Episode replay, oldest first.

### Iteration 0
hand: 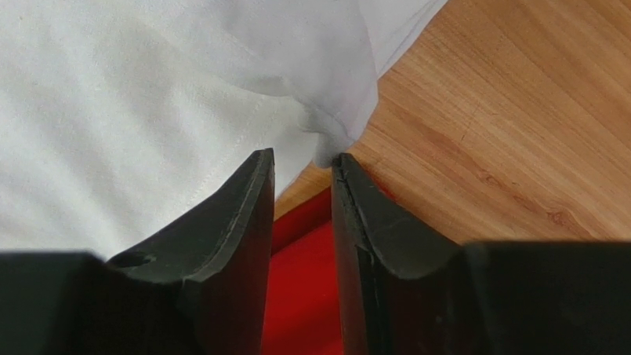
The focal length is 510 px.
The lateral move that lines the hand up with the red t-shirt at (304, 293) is 0.1 cm right.

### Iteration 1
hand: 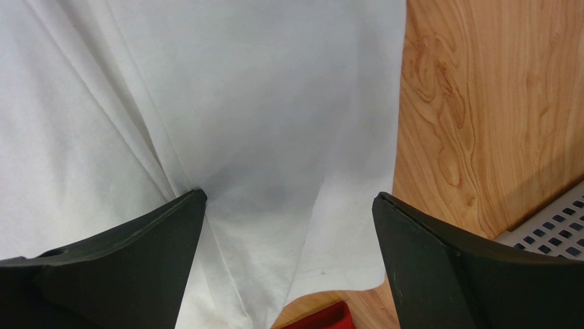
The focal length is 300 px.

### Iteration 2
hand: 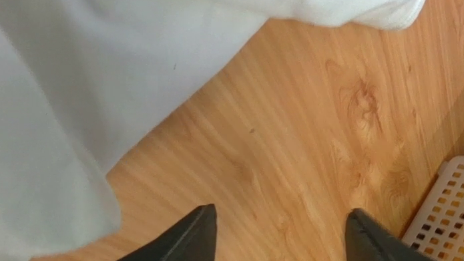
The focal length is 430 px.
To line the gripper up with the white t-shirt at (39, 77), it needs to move 7.0 cm left.

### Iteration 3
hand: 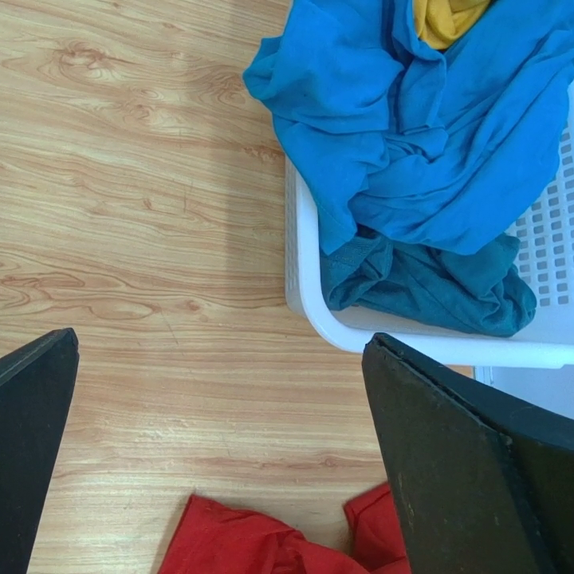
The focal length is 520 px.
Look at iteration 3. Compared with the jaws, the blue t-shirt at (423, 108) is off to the right.
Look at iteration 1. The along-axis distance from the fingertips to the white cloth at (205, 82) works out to 2.7 cm.
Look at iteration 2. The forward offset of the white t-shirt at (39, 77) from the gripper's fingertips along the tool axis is 1.8 cm.
